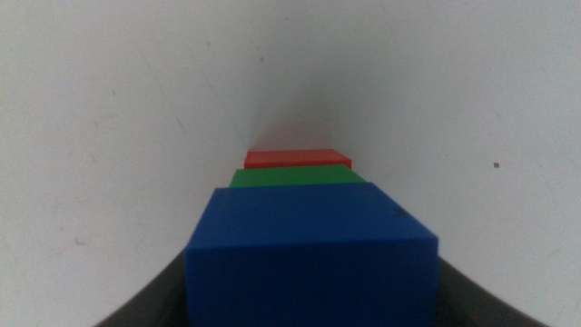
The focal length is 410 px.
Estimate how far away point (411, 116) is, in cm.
23.5
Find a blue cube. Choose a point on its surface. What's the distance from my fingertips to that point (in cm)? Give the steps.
Where the fingertips would meet: pixel (307, 264), depth ≈ 11.9 cm
Blue cube: pixel (311, 255), depth ≈ 9.2 cm
Forward = object depth - fingertip depth = 9.2 - 11.9 = -2.7 cm
Right of the fingertips ≈ 0.0 cm
Down from the fingertips ≈ -0.8 cm
Total distance = √(forward² + right² + down²) = √((-2.7)² + 0.0² + (-0.8)²) = 2.8 cm
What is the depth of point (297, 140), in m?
0.234
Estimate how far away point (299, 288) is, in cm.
9.0
